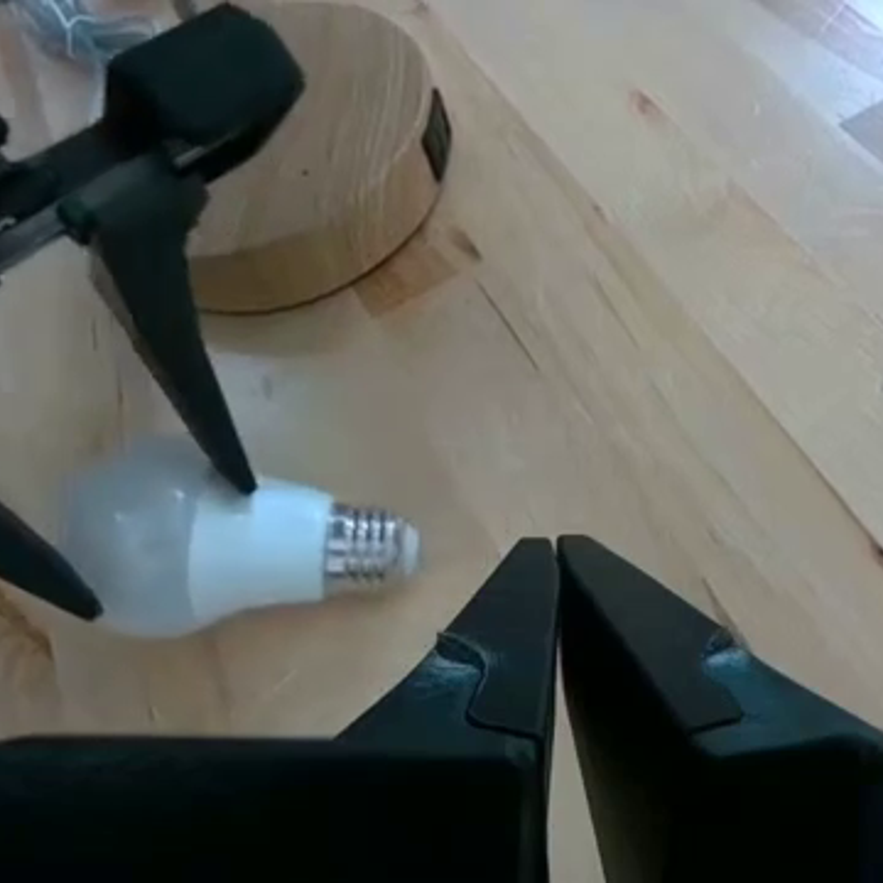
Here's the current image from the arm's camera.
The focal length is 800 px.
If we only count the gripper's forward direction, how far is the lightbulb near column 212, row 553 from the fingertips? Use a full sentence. Projected onto the approach axis, the distance from the fingertips to the lightbulb near column 212, row 553 comes to 0.091 m.
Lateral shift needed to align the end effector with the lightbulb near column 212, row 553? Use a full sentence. To line the gripper up with the lightbulb near column 212, row 553, it needs to move 0.088 m to the left.
